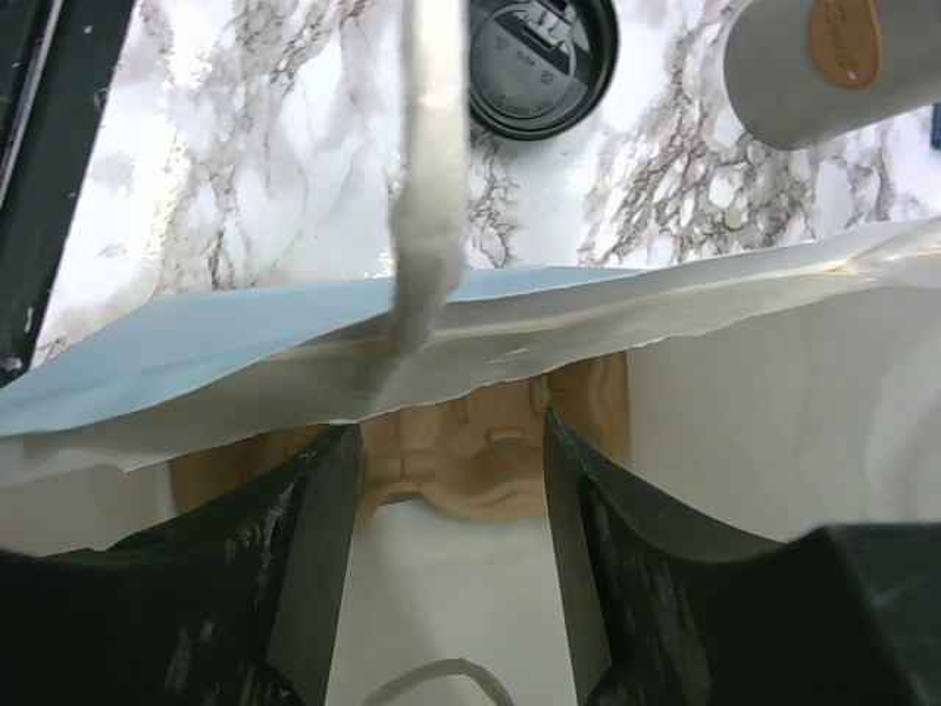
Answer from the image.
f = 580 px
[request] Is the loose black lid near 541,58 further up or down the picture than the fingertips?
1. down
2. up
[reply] 2
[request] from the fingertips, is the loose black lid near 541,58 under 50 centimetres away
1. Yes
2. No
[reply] 1
